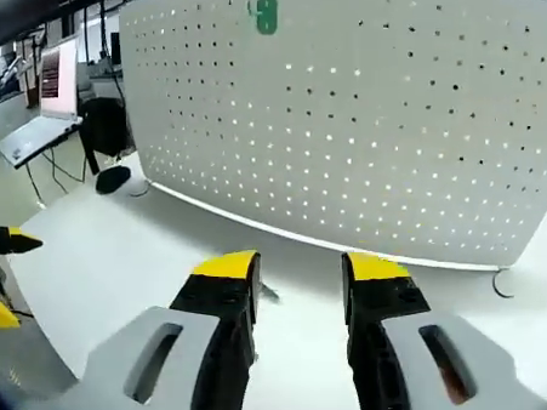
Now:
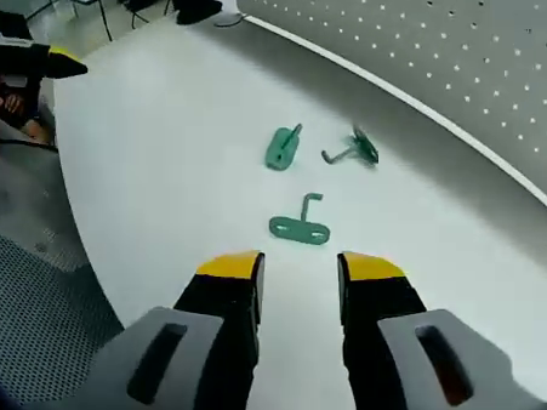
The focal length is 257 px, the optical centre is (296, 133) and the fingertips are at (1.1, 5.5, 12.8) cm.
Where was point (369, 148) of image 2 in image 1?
[270, 290]
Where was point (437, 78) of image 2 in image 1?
[330, 209]
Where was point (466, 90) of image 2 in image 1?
[358, 211]
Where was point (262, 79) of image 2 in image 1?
[177, 246]
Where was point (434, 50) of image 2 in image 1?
[321, 188]
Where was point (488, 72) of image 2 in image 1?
[369, 193]
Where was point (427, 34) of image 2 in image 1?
[311, 177]
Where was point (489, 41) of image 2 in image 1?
[363, 170]
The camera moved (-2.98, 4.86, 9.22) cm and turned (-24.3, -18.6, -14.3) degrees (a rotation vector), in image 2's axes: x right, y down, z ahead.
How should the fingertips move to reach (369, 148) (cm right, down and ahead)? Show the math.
Match in image 1: (270, 290)
Lens distortion: too large to triangulate
Depth ≈ 22.9 cm
Right of the camera ≈ 6.7 cm
Down from the camera ≈ 1.4 cm
Offset = (right, down, depth) - fingertips = (6.7, 1.4, 22.9) - (1.1, 5.5, 12.8) = (5.6, -4.1, 10.1) cm
Would closing now pinch that exact spot? no
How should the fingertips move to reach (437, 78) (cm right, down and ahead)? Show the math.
Match in image 1: (330, 209)
Lens distortion: too large to triangulate
Depth ≈ 25.1 cm
Right of the camera ≈ 15.7 cm
Down from the camera ≈ -6.1 cm
Offset = (right, down, depth) - fingertips = (15.7, -6.1, 25.1) - (1.1, 5.5, 12.8) = (14.6, -11.6, 12.3) cm
Would closing now pinch that exact spot? no
